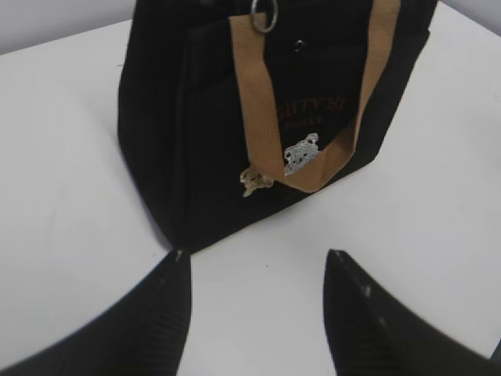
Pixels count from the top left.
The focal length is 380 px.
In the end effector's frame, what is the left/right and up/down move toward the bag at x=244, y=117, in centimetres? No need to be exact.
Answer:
1 cm left and 2 cm up
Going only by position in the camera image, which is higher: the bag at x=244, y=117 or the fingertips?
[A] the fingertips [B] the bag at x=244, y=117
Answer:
B
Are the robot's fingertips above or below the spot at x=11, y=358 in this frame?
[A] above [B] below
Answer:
A
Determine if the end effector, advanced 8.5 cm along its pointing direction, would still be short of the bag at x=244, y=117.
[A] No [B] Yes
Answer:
B
